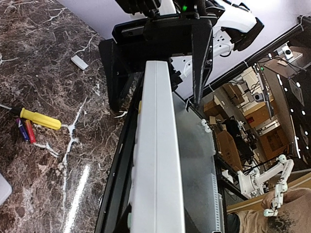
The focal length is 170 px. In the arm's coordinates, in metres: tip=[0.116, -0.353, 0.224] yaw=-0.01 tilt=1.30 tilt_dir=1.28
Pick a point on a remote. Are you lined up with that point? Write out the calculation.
Remote: pixel (158, 146)
Where the gripper would land if lowered vertically: (58, 217)
Offset right in the image ≈ -0.030 m (measured in the arm's xy plane; from this camera angle, the point appears right of the landing spot)
Offset up in the image ≈ 0.016 m
Image right, in the arm's axes = (cos(yaw), sin(yaw)) = (cos(-0.01), sin(-0.01)) = (1.000, -0.010)
Image up, in the arm's axes = (-sin(yaw), cos(yaw)) = (0.010, 1.000)
Move = offset right · image right + offset up · image up = -0.030 · (1.000, -0.010) + 0.016 · (0.010, 1.000) = (-0.030, 0.016) m
Target = tip + move = (0.116, -0.353) + (-0.030, 0.016) = (0.086, -0.337) m
Distance to move = √((-0.030)² + 0.016²) = 0.034 m
Lined up (within 0.02 m)? 0.034 ≥ 0.02, so no
